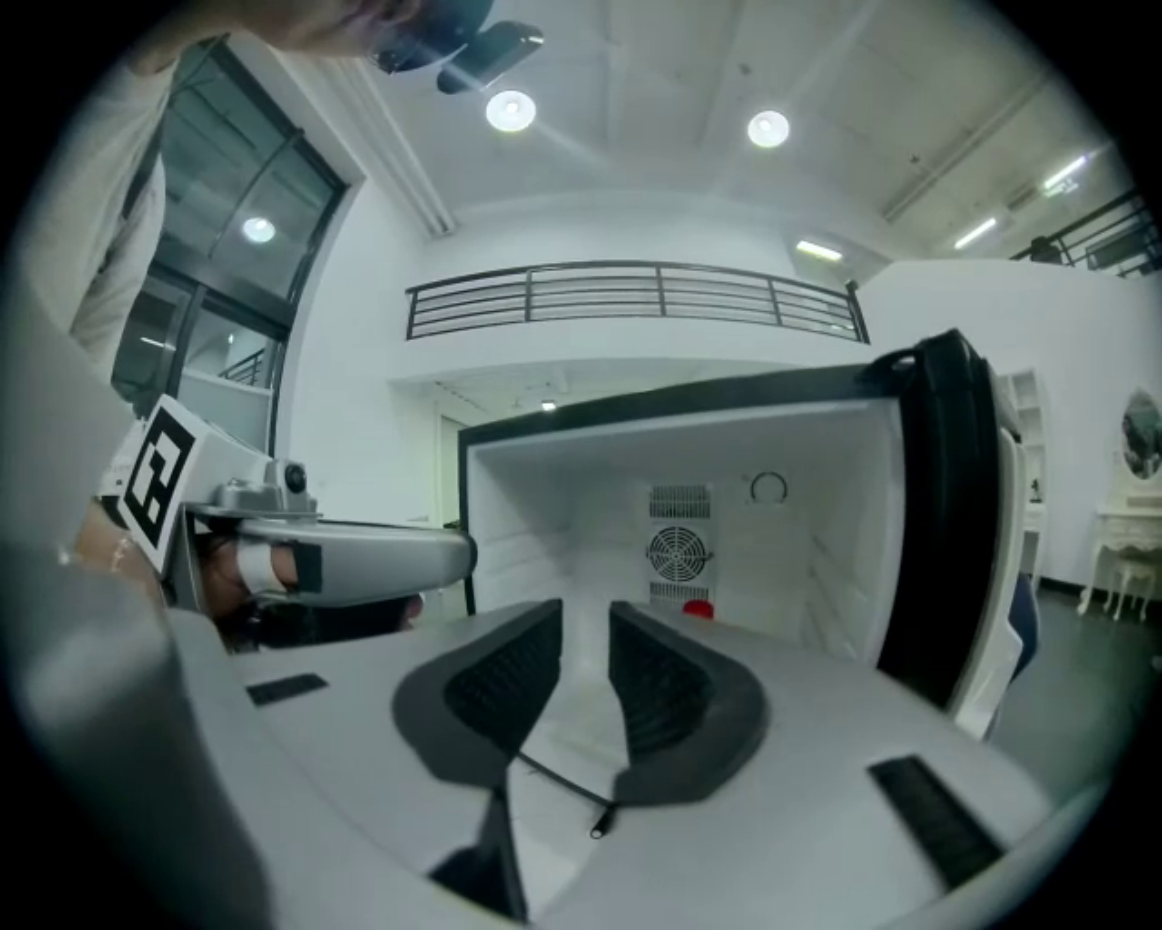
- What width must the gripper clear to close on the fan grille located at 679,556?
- 8.2 centimeters
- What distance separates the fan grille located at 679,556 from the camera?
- 35.9 centimeters
